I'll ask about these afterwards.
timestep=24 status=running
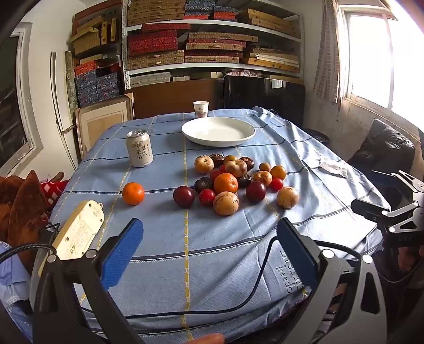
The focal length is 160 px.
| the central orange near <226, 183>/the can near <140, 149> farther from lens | can |
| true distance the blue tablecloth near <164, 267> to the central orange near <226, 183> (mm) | 181 |
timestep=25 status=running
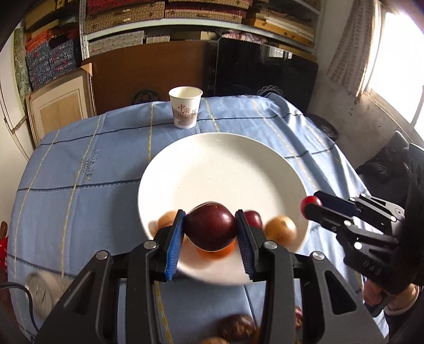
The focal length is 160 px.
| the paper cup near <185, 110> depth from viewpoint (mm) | 326 |
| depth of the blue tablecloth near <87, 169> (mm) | 261 |
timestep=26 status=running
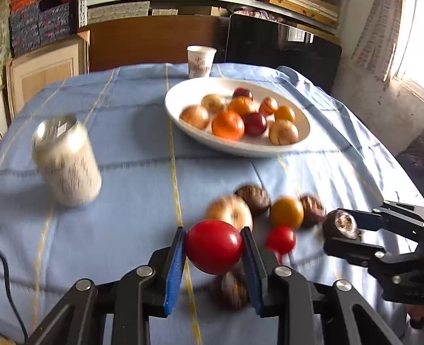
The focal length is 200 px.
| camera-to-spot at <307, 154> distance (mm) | 322 |
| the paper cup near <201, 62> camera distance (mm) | 449 |
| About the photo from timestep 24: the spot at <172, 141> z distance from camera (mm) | 538 |
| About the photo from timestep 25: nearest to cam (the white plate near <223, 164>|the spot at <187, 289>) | spot at <187, 289> |
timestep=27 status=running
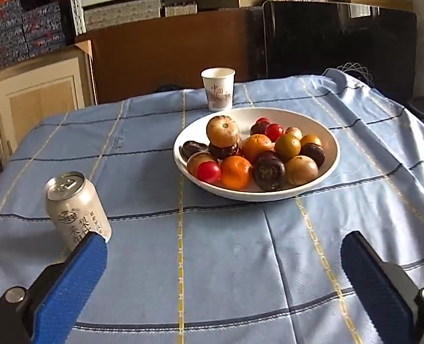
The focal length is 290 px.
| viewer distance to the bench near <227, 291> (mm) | 278 |
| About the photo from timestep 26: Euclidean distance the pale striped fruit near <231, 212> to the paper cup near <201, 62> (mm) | 407 |
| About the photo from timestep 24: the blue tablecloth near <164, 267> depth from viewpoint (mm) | 187 |
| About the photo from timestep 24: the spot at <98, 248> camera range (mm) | 208 |
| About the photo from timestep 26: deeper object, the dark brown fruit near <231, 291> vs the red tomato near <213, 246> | dark brown fruit |
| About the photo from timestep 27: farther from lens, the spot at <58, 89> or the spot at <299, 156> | spot at <58, 89> |
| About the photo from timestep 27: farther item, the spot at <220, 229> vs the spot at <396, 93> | spot at <396, 93> |
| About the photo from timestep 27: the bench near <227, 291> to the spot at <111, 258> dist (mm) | 144 |
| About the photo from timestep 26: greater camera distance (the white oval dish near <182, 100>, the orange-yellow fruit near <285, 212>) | white oval dish |
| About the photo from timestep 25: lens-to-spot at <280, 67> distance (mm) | 988 |
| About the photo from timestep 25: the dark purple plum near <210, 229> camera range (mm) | 103 |
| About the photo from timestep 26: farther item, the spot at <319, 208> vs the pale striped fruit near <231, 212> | spot at <319, 208> |
